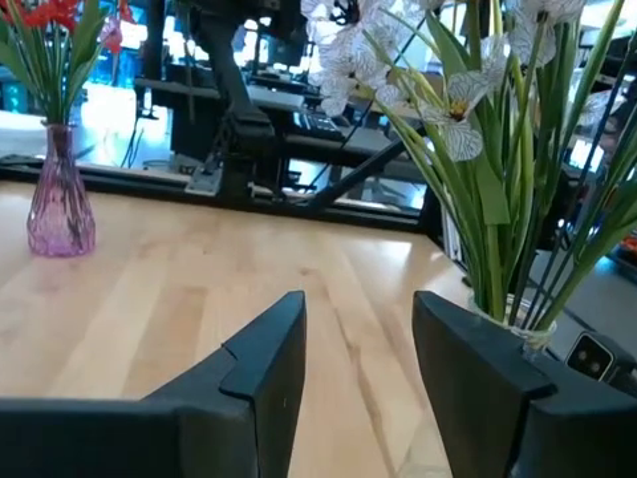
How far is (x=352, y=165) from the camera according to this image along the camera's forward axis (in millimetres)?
1301

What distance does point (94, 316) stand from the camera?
1.300 ft

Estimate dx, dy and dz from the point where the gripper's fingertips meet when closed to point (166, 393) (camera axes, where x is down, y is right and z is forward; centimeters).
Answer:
(0.2, -3.3, -4.7)

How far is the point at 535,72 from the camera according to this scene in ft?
0.60

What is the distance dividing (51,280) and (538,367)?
483mm

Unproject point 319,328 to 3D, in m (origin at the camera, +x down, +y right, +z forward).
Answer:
(0.093, 0.001, 0.443)

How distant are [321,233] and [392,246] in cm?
12.1

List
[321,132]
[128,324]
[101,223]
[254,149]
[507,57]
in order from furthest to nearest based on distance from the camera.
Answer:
[321,132] > [254,149] > [101,223] > [128,324] > [507,57]

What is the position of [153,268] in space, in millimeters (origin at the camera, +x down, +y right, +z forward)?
(35, -192, 500)

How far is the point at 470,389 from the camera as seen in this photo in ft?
0.25

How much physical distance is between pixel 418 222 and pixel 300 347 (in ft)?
2.52

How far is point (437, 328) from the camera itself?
9.2 centimetres

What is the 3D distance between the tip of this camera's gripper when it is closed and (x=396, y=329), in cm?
37.8

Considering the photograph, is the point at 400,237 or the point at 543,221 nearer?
the point at 543,221

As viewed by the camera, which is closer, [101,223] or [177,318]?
[177,318]

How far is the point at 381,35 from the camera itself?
0.715ft

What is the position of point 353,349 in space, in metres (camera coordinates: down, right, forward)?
(0.109, 0.035, 0.421)

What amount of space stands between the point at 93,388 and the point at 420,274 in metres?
0.45

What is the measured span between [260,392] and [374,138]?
57.38 inches

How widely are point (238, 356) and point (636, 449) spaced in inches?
2.13

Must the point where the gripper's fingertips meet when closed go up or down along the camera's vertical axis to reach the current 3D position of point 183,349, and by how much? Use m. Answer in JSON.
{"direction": "down", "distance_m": 0.076}

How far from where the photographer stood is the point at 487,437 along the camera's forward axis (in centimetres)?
7.1

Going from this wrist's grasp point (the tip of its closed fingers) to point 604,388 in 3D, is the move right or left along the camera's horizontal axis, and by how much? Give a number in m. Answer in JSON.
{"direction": "right", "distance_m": 0.030}

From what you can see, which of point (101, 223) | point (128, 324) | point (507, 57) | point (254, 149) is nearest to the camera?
point (507, 57)

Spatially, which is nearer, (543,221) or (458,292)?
(543,221)

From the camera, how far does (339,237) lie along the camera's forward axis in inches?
28.35

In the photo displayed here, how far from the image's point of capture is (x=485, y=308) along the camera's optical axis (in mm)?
227
